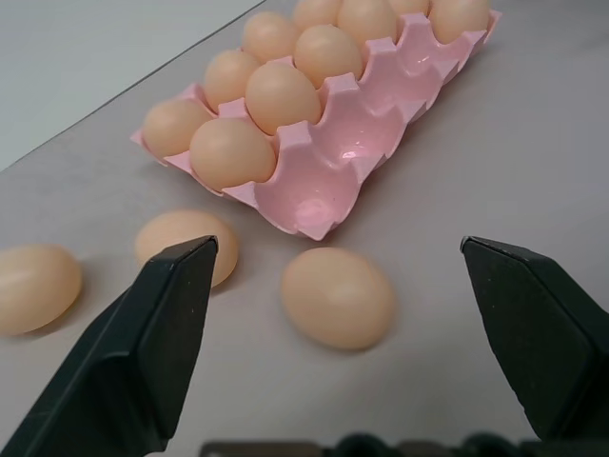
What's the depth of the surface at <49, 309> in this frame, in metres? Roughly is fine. Approximately 0.16 m.
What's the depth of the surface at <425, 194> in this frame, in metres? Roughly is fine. Approximately 0.20 m.
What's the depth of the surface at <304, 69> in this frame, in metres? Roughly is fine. Approximately 0.21 m.
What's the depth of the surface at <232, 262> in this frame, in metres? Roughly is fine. Approximately 0.17 m.
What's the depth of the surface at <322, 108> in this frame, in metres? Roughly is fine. Approximately 0.21 m.
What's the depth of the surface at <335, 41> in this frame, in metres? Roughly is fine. Approximately 0.21 m.
